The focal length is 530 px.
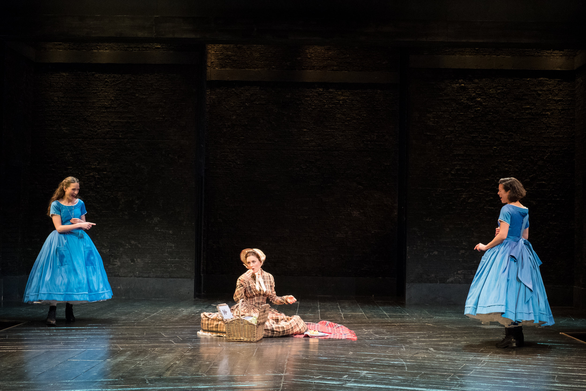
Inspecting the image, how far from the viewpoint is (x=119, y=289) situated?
8.27 m

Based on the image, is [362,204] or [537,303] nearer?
[537,303]

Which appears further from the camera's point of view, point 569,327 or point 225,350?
point 569,327

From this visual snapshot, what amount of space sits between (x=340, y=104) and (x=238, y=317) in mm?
5381

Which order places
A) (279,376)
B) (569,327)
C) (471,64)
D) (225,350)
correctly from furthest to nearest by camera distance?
(471,64)
(569,327)
(225,350)
(279,376)

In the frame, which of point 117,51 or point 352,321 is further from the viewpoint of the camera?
point 117,51

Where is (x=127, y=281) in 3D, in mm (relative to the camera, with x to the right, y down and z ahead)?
(-2598, 1355, 8281)

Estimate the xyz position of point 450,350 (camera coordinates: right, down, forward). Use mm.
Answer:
(1388, 1369, 4648)

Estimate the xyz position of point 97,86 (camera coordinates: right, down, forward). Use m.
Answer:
(-3.15, -1.76, 8.52)

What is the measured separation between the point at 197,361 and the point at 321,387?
1.14 m

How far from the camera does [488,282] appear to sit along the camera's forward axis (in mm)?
4816

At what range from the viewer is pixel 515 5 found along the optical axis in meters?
6.76

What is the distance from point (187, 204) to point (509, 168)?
16.7 ft

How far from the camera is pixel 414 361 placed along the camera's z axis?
419 cm

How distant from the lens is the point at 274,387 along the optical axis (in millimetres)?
3361

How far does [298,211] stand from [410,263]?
7.09 feet

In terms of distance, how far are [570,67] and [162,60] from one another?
6.48 m

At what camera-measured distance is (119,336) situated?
5.08m

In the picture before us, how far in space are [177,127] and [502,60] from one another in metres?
5.27

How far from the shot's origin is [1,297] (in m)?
7.74

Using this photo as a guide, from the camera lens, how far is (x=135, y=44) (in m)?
8.51

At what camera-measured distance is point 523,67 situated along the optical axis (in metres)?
8.34

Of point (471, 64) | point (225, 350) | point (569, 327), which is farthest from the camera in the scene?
point (471, 64)
